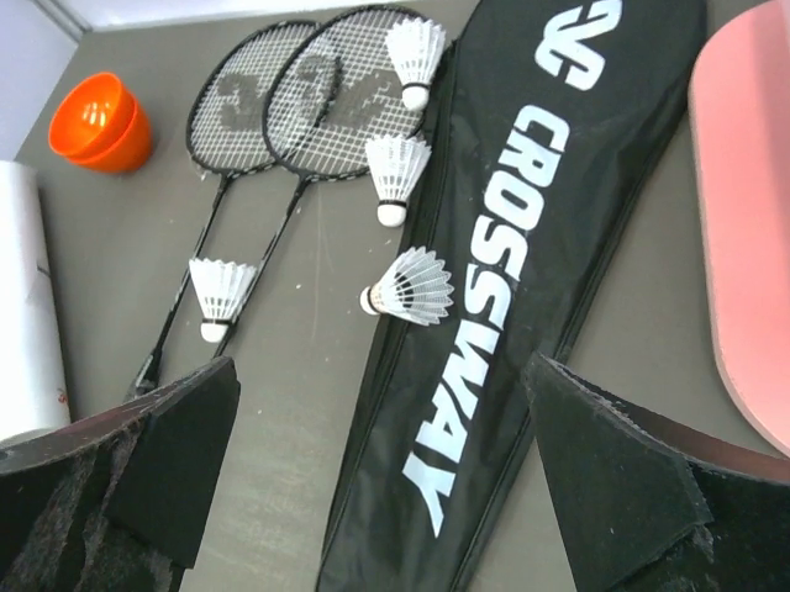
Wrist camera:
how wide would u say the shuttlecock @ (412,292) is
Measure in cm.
5.9

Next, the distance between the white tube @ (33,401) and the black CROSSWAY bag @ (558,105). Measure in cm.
57.0

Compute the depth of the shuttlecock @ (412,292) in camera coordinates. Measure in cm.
39.8

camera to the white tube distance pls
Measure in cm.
45.8

